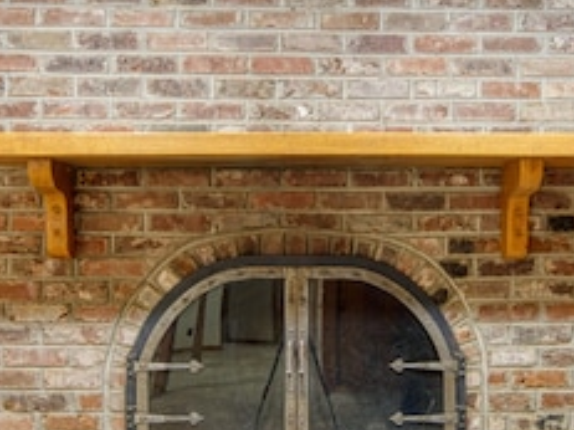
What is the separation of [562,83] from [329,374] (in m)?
1.05

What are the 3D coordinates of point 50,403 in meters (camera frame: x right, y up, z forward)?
(-0.65, -0.53, 2.16)

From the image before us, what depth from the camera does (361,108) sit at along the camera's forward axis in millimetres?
2188

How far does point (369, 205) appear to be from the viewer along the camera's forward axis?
2.20 m

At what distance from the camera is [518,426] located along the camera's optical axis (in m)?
2.14

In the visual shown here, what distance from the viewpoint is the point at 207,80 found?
2.20 meters

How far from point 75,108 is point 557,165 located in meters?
1.34

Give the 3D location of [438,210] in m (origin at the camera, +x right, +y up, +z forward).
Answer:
(0.43, 0.01, 2.19)

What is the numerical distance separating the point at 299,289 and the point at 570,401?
2.69 feet

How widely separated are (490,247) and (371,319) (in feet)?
1.29

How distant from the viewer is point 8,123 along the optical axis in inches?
85.9

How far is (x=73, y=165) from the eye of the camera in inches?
84.9

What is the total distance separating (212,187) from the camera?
221cm

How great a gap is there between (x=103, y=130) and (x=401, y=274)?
92 centimetres

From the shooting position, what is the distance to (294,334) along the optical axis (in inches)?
85.0

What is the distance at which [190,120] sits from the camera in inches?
86.3

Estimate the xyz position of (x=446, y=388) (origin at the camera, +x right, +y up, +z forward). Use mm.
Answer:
(446, -488, 2148)

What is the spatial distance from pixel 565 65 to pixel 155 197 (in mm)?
1211
